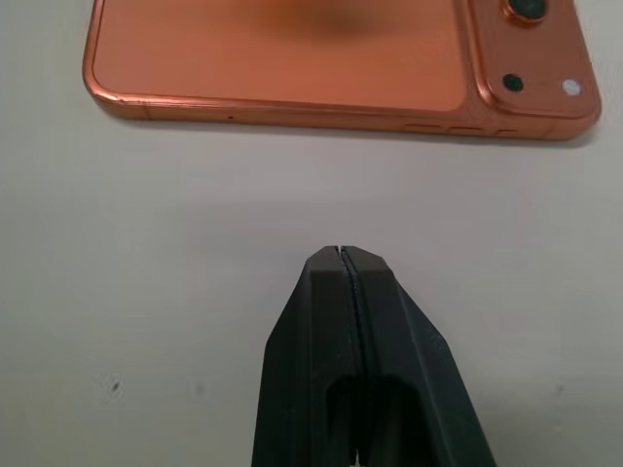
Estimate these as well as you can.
(1) Tell me how far into the scene pixel column 86, row 121 sits, measured from the camera.
Solution: Approximately 11.1 centimetres
(2) I'm trying to tell which is farther from the camera, pixel column 366, row 321 or pixel column 261, row 134.
Solution: Pixel column 261, row 134
(3) Tell me the distance between pixel column 361, row 325 and pixel column 366, row 321.
Solution: Approximately 0.1 centimetres
(4) is pixel column 395, row 122 nearer to camera compared to pixel column 361, row 325
Yes or no?
Solution: No
(5) How much distance lies between pixel column 395, row 122 and pixel column 261, row 134, point to point?
Solution: Approximately 4.2 centimetres
(6) Tell me if pixel column 98, row 29 is nearer to the camera than 7 centimetres. Yes or no?
Solution: No
(7) How far from the camera would you say pixel column 497, row 18 is?
Solution: Approximately 13.0 centimetres
(8) Taking depth into account, what's the distance between pixel column 86, row 121 and pixel column 98, row 29?
Solution: Approximately 2.9 centimetres
